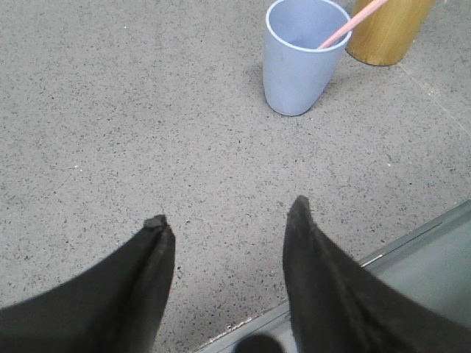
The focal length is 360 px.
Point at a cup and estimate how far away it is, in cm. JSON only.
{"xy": [298, 70], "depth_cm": 32.8}
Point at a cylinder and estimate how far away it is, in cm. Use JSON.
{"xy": [381, 40], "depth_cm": 42.2}
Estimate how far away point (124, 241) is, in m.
0.320
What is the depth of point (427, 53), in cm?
46.6
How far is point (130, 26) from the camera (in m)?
0.472
